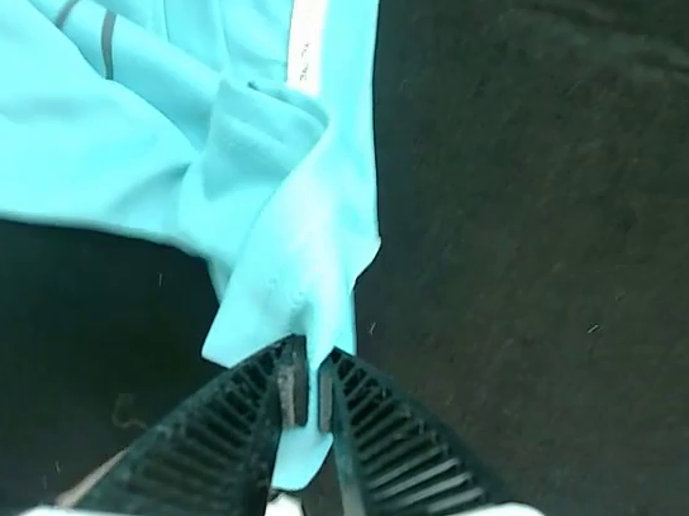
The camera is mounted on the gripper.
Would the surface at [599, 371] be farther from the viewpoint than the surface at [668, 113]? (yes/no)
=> Yes.
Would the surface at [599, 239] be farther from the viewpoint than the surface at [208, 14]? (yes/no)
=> Yes.
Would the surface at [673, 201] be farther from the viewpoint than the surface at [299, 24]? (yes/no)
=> Yes.
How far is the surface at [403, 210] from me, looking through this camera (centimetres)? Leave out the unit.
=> 20.4
